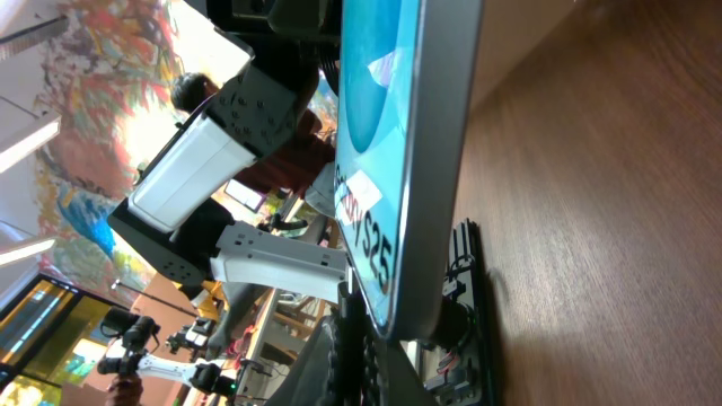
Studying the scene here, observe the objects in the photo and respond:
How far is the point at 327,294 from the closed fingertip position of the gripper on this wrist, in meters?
0.346

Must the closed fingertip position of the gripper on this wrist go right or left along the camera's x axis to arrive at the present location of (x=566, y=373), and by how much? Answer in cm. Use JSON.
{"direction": "right", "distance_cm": 20.9}

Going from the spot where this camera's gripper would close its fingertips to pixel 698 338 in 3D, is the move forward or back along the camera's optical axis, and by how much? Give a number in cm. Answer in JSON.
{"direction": "forward", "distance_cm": 19.2}

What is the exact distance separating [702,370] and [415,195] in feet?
1.198

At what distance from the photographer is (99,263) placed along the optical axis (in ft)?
12.272

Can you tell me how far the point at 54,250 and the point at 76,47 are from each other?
234.5cm

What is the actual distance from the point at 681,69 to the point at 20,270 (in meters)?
5.427

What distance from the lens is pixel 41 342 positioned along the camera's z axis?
385.8 centimetres

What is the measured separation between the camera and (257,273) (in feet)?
1.389

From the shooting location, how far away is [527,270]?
0.475m

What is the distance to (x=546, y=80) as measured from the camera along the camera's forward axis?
0.661m

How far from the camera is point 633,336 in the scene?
0.327 metres

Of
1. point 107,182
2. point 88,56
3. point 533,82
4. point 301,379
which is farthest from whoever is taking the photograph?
point 107,182

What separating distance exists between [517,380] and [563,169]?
11.33 inches

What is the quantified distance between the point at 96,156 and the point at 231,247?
3224 millimetres

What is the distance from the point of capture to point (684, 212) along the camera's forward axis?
34.4 centimetres

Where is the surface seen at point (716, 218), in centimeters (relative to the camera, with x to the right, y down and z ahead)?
(31.5, 1.4, 31.9)

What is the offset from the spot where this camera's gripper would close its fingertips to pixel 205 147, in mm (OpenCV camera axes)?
(-128, -81, 214)

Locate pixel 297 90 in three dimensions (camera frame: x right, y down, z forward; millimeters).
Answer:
(-43, -79, 259)

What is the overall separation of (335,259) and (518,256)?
25.6 cm

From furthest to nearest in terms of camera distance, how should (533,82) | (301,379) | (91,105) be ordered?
(91,105) → (533,82) → (301,379)

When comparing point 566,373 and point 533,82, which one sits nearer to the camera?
point 566,373

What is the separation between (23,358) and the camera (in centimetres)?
373.7

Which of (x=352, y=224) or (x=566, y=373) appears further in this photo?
(x=566, y=373)

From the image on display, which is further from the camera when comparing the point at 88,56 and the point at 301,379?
the point at 88,56

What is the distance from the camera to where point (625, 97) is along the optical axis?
0.478 m

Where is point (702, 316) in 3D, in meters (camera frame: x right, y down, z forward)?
(0.277, 0.092, 0.293)
